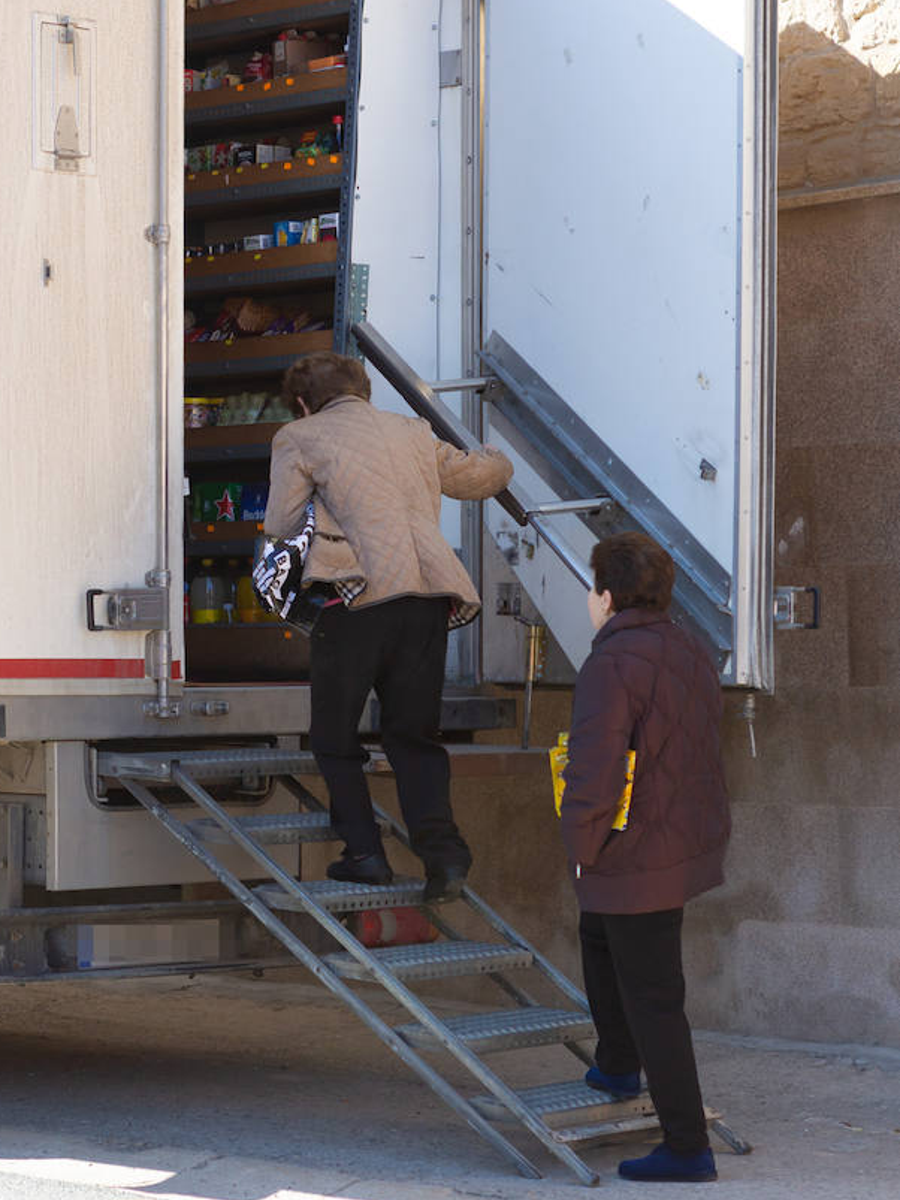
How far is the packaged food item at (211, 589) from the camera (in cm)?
2018.7
